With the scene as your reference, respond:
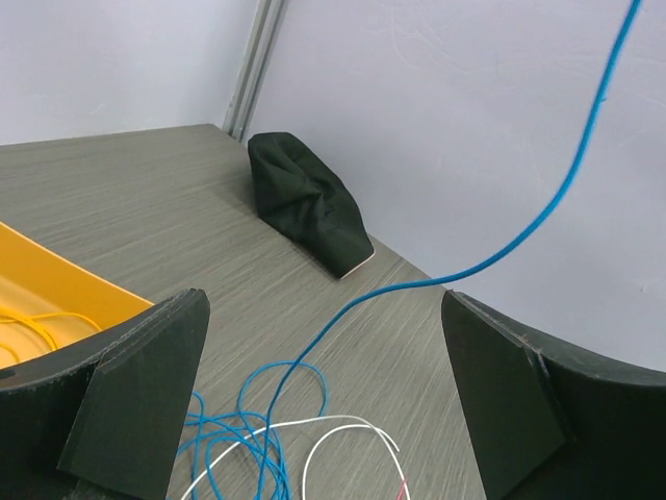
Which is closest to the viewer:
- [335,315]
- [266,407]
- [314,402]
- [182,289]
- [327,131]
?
[266,407]

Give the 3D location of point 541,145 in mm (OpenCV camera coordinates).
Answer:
(269, -138, 525)

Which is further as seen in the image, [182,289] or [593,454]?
[182,289]

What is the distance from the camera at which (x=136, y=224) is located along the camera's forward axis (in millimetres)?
435

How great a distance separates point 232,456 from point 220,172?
409 mm

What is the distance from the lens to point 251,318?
39.8cm

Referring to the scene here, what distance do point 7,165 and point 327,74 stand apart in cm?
43.5

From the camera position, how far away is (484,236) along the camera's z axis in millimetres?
598

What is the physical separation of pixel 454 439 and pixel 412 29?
51.1 cm

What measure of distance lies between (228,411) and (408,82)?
49.0 cm

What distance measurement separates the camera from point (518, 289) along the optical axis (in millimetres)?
598

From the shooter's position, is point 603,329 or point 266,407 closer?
point 266,407

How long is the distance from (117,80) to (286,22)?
10.91 inches

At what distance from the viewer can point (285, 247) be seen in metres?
0.509

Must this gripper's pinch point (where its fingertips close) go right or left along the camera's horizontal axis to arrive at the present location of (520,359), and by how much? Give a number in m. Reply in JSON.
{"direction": "right", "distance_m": 0.044}

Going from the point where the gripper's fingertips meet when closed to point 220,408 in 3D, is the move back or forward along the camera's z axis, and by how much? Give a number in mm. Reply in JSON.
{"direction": "forward", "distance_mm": 163}

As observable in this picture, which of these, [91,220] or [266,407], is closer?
[266,407]

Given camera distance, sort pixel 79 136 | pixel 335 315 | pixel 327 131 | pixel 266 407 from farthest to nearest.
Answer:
pixel 327 131 > pixel 79 136 > pixel 335 315 > pixel 266 407

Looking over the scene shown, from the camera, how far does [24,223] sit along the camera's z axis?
0.375 metres

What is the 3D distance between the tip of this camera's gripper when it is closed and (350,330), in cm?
29.8

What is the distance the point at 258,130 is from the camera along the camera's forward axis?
73.2cm

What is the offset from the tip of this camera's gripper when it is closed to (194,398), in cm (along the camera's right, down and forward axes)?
(-10.4, 9.4, 16.2)

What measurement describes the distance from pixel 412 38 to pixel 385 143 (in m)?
0.148

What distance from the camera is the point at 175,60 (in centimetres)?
56.6

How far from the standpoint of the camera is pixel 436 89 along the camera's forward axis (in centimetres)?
56.6

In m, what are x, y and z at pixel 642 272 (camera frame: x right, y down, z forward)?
(0.394, 0.026, 0.517)

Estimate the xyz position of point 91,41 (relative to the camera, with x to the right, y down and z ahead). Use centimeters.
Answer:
(-27.5, -23.8, 45.7)
